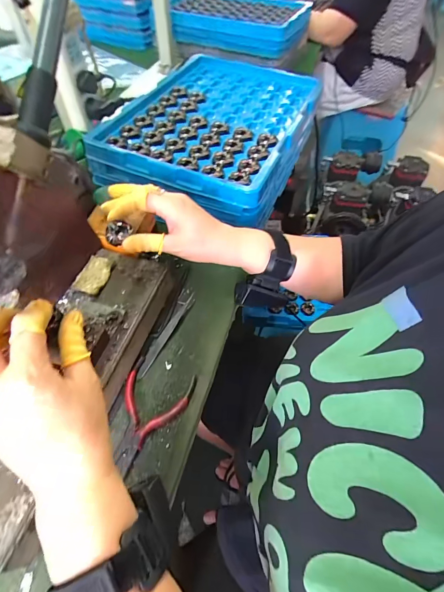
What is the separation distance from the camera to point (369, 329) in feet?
0.763

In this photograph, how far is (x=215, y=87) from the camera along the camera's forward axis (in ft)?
1.942

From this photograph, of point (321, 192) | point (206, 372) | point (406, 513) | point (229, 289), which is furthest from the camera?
point (321, 192)

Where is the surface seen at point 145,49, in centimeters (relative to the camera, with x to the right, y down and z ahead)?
(-22.7, -72.4, 92.4)

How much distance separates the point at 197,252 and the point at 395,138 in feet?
4.710

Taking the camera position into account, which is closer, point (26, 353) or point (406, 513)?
point (406, 513)

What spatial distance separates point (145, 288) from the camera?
0.363m

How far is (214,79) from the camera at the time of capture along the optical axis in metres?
0.612

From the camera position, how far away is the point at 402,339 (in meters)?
0.212

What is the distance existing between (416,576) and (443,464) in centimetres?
5.0

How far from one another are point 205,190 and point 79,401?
302mm

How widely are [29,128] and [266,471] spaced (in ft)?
1.073

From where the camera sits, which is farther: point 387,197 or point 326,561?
point 387,197

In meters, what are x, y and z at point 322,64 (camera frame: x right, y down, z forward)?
(0.374, -0.863, 1.171)

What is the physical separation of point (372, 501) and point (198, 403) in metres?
0.197

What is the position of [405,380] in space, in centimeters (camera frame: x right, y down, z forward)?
(11.4, 5.3, 19.5)

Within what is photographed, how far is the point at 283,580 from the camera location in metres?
0.199

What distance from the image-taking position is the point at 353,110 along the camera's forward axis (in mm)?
1306

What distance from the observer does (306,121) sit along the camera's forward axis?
52.6cm

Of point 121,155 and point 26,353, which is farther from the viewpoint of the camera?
point 121,155

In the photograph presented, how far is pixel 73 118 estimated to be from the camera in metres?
0.555

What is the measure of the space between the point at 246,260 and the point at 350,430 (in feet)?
0.705

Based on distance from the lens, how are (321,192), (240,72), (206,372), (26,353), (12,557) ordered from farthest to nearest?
(321,192) > (240,72) > (206,372) > (12,557) > (26,353)
